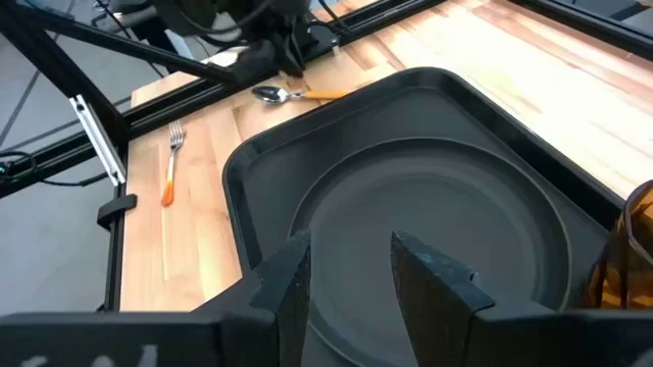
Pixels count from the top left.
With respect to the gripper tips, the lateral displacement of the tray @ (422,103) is 12.9 cm to the right.
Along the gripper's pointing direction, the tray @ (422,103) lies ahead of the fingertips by 38.8 cm.
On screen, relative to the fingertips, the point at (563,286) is lower.
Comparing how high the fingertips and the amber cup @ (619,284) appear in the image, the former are higher.
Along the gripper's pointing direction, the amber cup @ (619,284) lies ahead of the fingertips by 8.9 cm.
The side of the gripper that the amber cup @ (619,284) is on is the right.
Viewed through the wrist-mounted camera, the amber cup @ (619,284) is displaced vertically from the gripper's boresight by 8.5 cm down.
